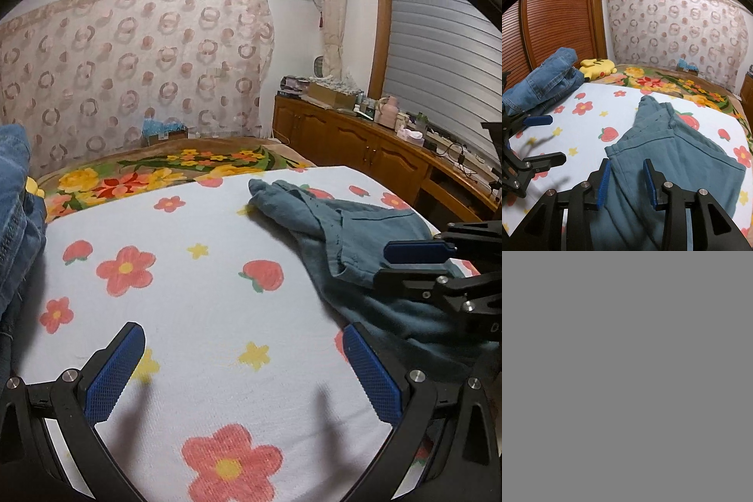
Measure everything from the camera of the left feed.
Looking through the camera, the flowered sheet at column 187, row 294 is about 6.8 inches away.
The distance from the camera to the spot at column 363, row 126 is 46.6 inches.
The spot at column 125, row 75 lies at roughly 46.1 inches from the camera.
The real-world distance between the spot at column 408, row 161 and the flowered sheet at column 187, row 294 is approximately 52.3 inches.
